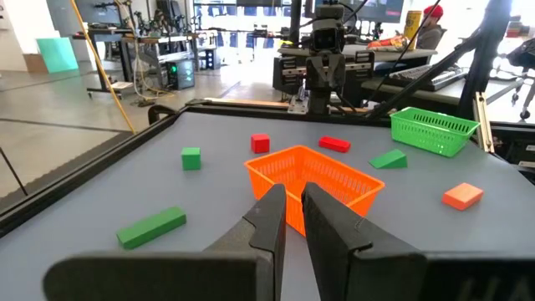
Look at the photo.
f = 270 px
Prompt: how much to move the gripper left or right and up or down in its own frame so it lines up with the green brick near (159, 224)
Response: left by 14 centimetres / down by 13 centimetres

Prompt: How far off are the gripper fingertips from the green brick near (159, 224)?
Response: 26 centimetres

